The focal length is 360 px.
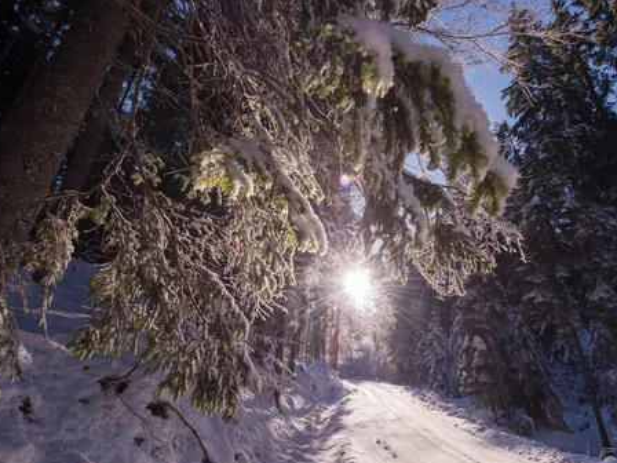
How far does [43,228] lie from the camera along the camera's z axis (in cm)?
406

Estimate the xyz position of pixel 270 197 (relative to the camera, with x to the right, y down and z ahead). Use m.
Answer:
(-0.30, -0.28, 3.05)

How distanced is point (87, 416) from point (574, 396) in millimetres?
26154

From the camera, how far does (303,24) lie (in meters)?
3.00

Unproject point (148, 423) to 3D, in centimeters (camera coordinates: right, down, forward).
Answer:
(-212, 259, 517)

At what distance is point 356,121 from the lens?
238 centimetres

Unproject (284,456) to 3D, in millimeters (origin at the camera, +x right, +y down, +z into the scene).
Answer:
(-517, 5310, 8682)

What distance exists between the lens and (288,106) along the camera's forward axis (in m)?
3.22

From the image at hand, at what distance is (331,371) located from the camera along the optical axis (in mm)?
32208

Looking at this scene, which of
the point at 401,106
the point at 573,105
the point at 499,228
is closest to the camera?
the point at 401,106

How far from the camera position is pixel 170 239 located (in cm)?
417

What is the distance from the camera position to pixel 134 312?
13.9ft

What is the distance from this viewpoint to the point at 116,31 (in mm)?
4003

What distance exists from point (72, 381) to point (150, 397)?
3.44 ft

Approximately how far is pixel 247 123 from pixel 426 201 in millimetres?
2059

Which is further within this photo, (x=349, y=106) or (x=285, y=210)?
(x=285, y=210)

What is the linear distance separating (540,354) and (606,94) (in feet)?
48.0

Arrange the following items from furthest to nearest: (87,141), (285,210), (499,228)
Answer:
(87,141)
(499,228)
(285,210)

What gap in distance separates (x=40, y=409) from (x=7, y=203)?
241 cm

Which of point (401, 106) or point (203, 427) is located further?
point (203, 427)

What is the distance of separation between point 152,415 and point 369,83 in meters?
5.57

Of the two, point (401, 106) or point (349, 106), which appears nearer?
point (401, 106)

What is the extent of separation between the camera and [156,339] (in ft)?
12.7
